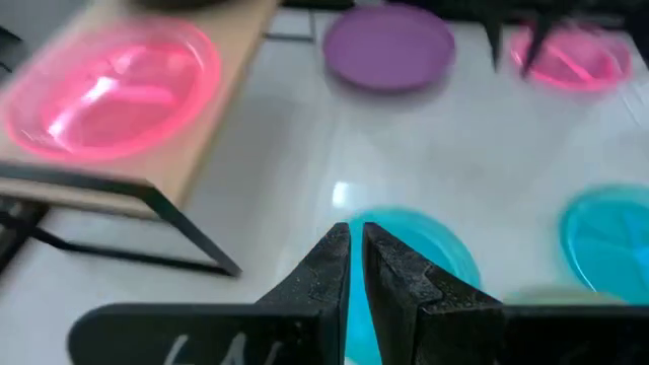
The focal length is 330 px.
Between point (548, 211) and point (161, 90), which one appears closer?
point (161, 90)

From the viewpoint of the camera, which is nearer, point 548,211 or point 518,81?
point 548,211

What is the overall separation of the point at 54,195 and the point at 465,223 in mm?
342

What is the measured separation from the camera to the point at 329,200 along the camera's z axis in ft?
1.175

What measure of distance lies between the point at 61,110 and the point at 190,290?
0.601 feet

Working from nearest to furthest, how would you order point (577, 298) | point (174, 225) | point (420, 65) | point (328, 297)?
point (328, 297)
point (174, 225)
point (577, 298)
point (420, 65)

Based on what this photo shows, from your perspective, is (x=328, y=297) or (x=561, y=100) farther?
(x=561, y=100)

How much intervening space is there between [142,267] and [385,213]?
25.0cm

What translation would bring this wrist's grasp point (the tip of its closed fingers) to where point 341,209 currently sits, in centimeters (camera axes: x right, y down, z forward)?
(0.5, 0.6, 24.1)

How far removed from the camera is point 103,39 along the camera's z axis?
295mm

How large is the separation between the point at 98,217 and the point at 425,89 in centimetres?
42.9

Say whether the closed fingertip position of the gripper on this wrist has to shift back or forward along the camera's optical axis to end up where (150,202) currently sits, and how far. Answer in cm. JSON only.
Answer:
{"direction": "forward", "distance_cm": 6.4}

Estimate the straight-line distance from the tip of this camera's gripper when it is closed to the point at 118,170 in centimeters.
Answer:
17.5

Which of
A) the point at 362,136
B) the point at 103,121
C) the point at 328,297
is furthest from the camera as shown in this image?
the point at 362,136

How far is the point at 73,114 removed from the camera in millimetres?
238

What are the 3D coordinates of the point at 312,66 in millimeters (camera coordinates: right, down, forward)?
(-21, -176, 484)

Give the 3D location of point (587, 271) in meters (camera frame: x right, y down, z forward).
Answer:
(0.240, 0.079, 0.299)

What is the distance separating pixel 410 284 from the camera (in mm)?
66

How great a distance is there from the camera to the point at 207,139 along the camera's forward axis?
0.767 ft

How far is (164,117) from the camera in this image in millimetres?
233

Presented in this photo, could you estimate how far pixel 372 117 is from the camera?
0.423m

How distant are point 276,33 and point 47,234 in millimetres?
412

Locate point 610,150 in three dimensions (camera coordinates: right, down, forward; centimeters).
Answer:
(32.9, -4.1, 37.6)

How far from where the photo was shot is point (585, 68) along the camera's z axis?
452 mm

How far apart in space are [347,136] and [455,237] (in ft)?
0.573

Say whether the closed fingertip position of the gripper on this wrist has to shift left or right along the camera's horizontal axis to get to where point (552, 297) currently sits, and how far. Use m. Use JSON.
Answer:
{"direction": "right", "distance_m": 0.180}

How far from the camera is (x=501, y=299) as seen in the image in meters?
0.291
